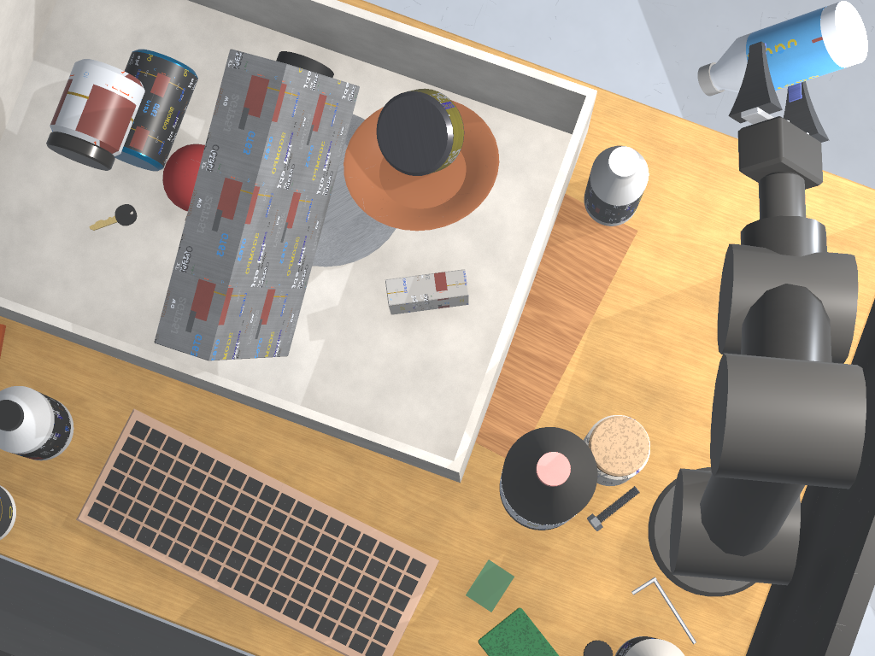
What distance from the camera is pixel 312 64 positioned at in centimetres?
199.6

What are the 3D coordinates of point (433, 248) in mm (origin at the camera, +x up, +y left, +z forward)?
(85, 4, 2028)

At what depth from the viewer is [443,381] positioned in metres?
2.008

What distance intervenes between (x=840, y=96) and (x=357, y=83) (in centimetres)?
103.2

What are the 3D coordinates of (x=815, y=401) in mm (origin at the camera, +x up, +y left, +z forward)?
(-58, -298, 1501)

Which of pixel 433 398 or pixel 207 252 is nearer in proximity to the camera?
pixel 207 252

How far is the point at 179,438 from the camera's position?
199.4 centimetres

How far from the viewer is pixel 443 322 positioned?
6.617 ft

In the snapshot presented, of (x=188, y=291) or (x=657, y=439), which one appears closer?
(x=188, y=291)

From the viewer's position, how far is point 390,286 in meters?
1.955

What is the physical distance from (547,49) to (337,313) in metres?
0.954

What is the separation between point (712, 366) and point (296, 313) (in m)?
0.442

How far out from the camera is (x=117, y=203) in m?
2.041

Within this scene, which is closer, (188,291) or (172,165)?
(188,291)

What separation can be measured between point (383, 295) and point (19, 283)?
1.275 ft

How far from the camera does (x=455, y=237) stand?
2.029m

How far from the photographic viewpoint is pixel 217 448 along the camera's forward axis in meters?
2.006
